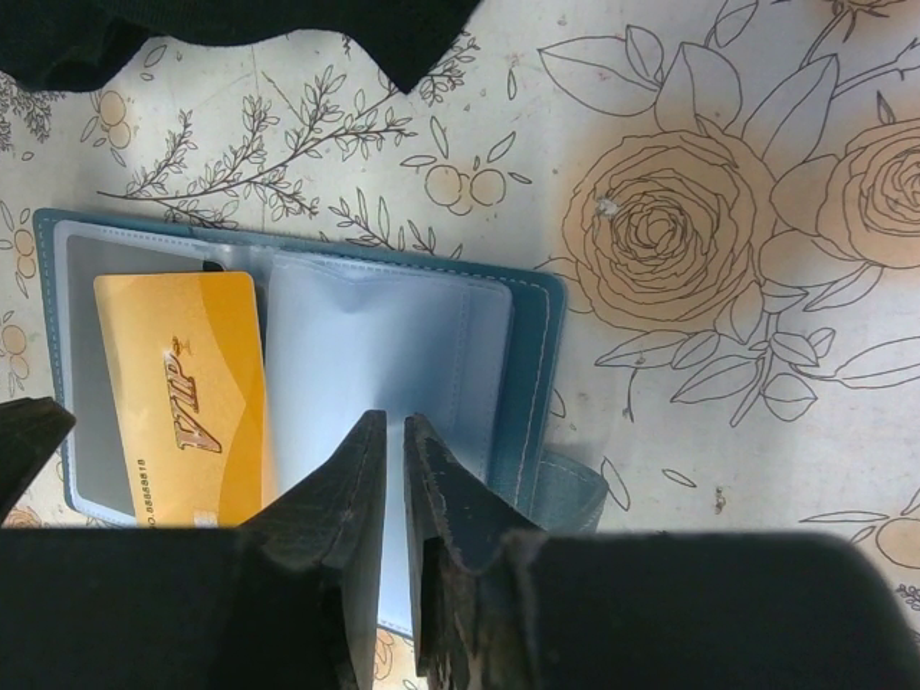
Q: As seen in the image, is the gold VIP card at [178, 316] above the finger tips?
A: Yes.
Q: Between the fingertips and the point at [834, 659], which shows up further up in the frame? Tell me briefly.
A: In the frame, the fingertips appear further up.
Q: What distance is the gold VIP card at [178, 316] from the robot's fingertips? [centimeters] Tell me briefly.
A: 6.5 cm away.
